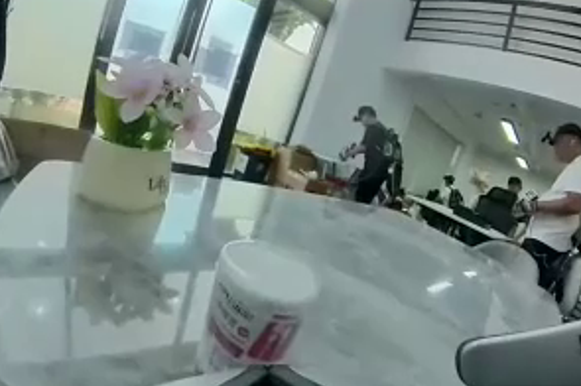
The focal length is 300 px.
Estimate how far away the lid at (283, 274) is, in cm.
15.9
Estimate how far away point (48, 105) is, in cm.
225.6
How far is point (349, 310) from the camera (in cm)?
28.7
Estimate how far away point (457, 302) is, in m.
0.393
